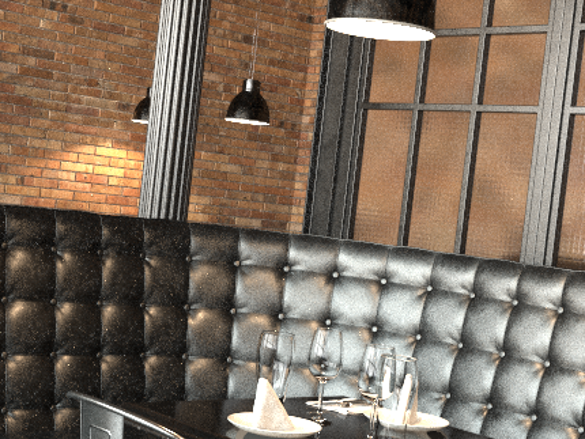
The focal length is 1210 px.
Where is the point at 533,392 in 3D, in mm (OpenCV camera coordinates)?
(758, 543, 3771)

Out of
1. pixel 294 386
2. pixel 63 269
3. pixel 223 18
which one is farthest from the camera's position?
pixel 223 18

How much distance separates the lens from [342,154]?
5238 millimetres

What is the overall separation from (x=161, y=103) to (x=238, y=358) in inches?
44.3

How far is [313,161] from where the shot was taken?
5.37 metres

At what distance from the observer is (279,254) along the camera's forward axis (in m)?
4.38

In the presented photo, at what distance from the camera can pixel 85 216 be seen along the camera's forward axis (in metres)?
4.08

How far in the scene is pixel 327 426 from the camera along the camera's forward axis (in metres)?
3.10

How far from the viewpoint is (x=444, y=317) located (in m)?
4.11

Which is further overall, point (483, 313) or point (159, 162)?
point (159, 162)

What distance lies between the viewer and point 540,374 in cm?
378

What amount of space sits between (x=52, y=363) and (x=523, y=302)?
154 centimetres

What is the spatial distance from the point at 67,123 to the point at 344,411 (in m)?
6.15

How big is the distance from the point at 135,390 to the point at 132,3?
5.71 metres

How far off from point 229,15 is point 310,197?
4857 millimetres

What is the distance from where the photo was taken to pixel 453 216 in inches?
188

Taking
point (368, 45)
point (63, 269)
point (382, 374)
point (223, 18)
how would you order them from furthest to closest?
point (223, 18)
point (368, 45)
point (63, 269)
point (382, 374)

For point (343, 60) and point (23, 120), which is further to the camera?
point (23, 120)

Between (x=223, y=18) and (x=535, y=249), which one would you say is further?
(x=223, y=18)

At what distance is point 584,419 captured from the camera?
3.62m

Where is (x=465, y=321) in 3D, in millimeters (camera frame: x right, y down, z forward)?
(583, 343, 4046)

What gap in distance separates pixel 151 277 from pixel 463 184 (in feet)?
4.30

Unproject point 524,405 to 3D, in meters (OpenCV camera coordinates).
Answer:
(0.73, 0.59, 3.79)
